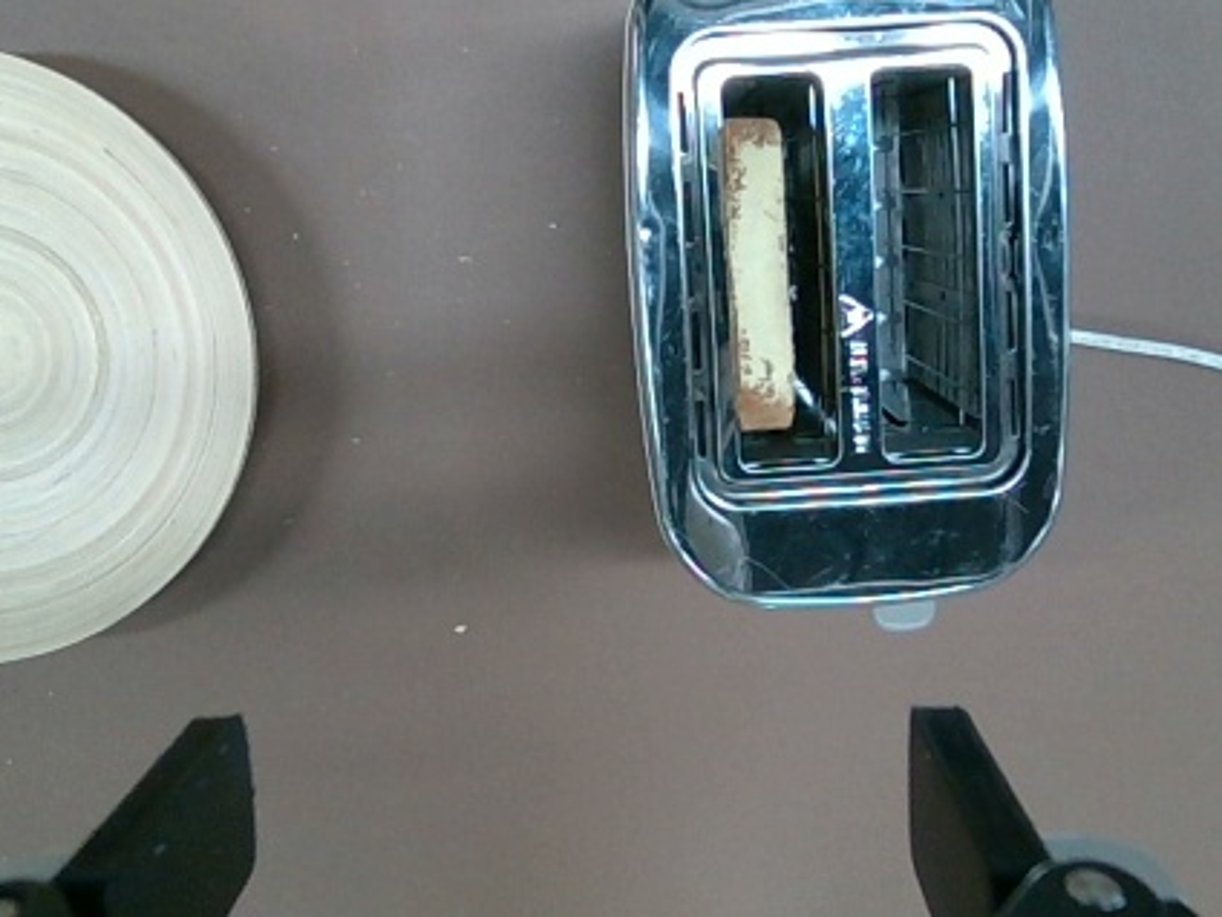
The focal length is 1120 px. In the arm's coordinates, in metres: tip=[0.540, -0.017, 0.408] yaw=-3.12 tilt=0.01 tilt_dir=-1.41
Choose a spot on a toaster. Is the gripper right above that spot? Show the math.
Toaster: pixel (851, 307)
Where the gripper would land: (628, 356)
Offset right in the picture ~ 0.083 m
Offset up in the picture ~ 0.041 m
Picture right, in the arm's axes = (cos(yaw), sin(yaw)) = (cos(-3.12), sin(-3.12)) = (-1.000, -0.022)
Picture up, in the arm's axes = (-sin(yaw), cos(yaw)) = (0.022, -1.000)
Move = offset right * picture right + offset up * picture up = 0.083 * (-1.000, -0.022) + 0.041 * (0.022, -1.000) = (-0.082, -0.043) m
Goal = tip + move = (0.540, -0.017) + (-0.082, -0.043) = (0.458, -0.060) m
Length of the move = sqrt((-0.082)**2 + (-0.043)**2) = 0.093 m
Lined up (within 0.02 m)? 0.093 >= 0.02, so no
